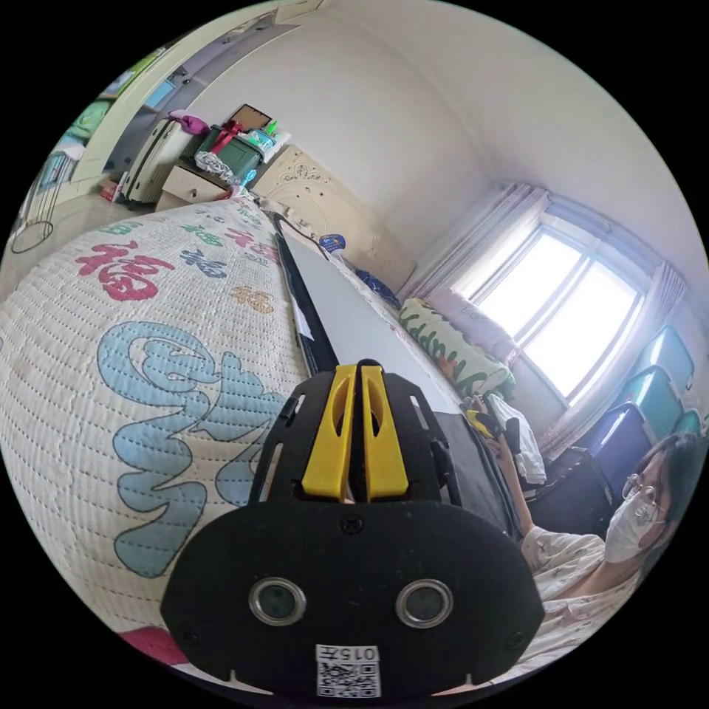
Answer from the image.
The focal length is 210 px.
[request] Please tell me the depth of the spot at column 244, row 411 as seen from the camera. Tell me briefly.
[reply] Around 184 millimetres.
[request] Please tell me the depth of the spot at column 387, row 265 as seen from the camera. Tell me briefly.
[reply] Around 2935 millimetres.
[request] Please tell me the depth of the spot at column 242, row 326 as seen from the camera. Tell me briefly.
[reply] Around 268 millimetres.
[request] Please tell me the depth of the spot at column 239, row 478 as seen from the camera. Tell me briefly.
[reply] Around 135 millimetres.
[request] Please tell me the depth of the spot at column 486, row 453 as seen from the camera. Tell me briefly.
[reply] Around 526 millimetres.
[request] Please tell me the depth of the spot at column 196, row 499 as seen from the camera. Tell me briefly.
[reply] Around 98 millimetres.
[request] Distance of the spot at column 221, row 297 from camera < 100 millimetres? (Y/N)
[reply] N
